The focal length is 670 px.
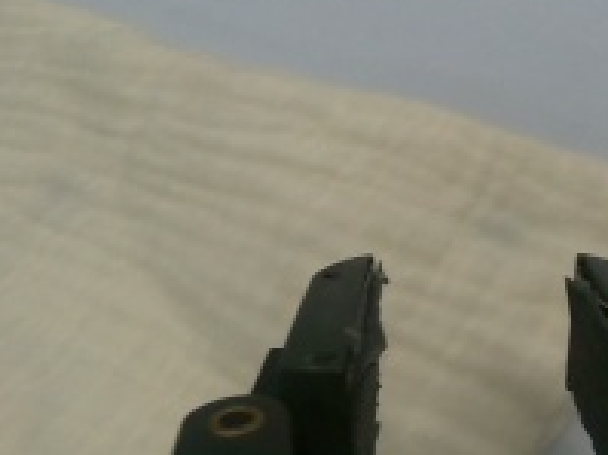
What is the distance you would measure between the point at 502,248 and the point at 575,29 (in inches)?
3.92

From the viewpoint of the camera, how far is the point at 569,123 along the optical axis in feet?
0.576

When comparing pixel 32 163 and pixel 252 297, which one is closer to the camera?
pixel 252 297

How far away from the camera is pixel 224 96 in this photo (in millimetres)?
202

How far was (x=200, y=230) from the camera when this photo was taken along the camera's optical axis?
0.590 ft

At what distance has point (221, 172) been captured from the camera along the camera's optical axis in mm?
186

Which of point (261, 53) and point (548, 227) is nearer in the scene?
point (548, 227)

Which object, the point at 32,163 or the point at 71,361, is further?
the point at 32,163

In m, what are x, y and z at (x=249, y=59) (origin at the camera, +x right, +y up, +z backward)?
(-0.016, 0.053, -0.220)

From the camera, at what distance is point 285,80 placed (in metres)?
0.202

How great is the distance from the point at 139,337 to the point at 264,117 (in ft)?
0.228

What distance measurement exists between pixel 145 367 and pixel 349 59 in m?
0.109

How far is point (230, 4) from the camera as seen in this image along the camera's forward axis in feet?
0.779

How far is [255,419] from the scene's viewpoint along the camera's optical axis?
68 millimetres

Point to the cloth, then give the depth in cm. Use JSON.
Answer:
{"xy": [105, 285], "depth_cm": 18.1}

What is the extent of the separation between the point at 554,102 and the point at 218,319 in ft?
0.356

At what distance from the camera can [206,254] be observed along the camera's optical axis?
0.175 m

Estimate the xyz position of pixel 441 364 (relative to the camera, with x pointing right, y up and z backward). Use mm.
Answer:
(25, -25, -119)
